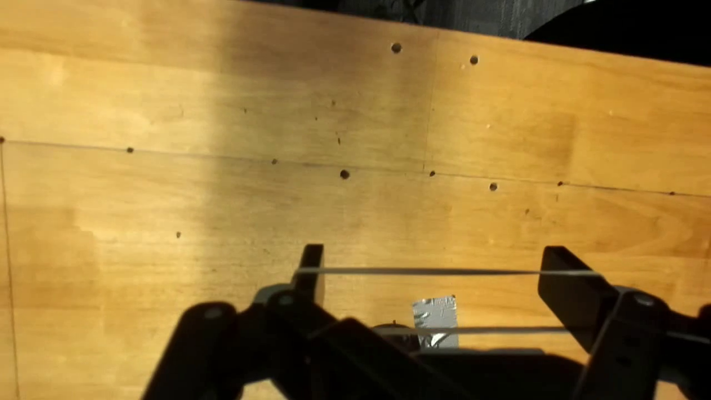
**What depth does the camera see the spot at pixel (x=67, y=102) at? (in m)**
Roughly 0.355 m

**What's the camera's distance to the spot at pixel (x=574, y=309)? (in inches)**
Roughly 5.4 in

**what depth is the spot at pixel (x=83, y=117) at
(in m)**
Roughly 0.359 m

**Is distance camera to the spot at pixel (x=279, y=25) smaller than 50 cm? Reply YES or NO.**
YES

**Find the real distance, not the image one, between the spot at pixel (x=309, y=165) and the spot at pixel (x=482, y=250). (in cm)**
Roughly 20.6 cm

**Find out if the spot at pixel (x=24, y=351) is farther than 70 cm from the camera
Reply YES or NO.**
NO

